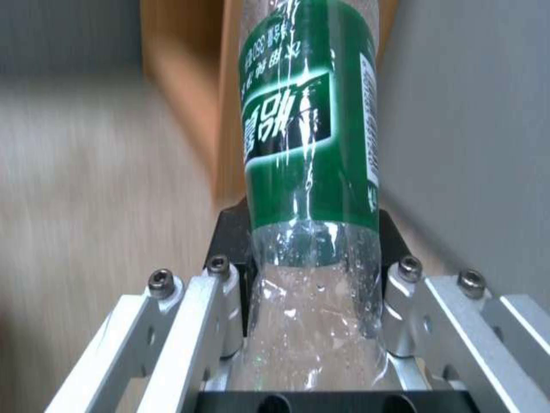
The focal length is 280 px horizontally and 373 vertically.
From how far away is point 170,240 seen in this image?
0.49 metres

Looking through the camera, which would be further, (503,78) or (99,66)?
(99,66)

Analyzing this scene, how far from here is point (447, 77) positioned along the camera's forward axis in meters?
0.42

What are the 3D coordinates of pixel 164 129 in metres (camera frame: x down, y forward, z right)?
(-0.143, 0.696, -0.279)

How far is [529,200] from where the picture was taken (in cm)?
37.1

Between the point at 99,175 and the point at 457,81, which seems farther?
the point at 99,175

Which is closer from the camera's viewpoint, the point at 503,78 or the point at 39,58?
the point at 503,78

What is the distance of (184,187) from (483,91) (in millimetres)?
537

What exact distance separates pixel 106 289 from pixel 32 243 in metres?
0.14

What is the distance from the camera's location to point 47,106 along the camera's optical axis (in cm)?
57.1

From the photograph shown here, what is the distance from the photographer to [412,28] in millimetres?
452

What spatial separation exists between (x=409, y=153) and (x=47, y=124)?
28.53 inches

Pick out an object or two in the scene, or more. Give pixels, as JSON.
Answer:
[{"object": "bottle", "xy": [309, 155]}]

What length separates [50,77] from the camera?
1.826 feet

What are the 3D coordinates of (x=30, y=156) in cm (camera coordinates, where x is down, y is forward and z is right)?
(-7.2, 54.9, -48.7)

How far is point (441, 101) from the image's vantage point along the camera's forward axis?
436mm

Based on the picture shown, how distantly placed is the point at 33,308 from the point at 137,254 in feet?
0.45

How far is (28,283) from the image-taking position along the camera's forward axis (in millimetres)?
384
